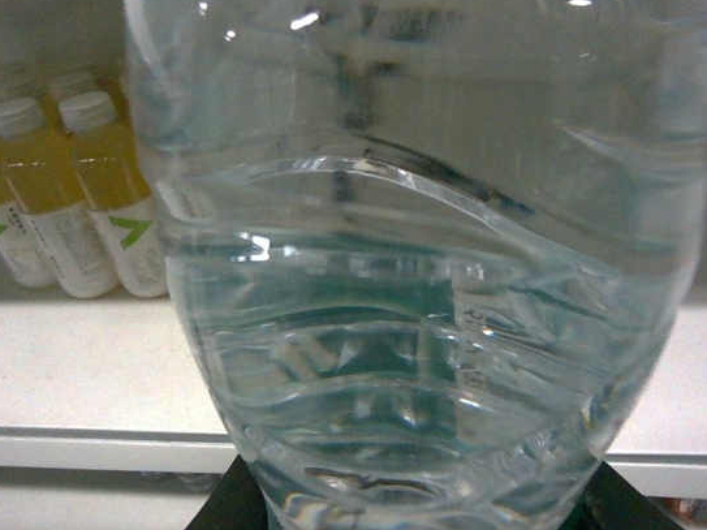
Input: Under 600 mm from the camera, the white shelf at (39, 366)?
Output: yes
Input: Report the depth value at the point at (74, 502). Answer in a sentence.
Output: The point at (74, 502) is at a depth of 641 mm.
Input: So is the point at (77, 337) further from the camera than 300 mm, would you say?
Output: yes
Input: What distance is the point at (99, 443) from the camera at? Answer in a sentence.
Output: From the viewpoint of this photo, the point at (99, 443) is 368 mm away.
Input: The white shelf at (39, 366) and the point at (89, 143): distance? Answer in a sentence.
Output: A straight line from the white shelf at (39, 366) to the point at (89, 143) would be 190 mm long.
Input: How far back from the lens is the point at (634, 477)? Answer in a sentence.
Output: The z-distance from the camera to the point at (634, 477) is 320 mm.
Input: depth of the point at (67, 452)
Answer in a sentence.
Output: The distance between the lens and the point at (67, 452) is 376 mm.
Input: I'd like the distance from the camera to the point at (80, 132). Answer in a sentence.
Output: The camera is separated from the point at (80, 132) by 409 mm.
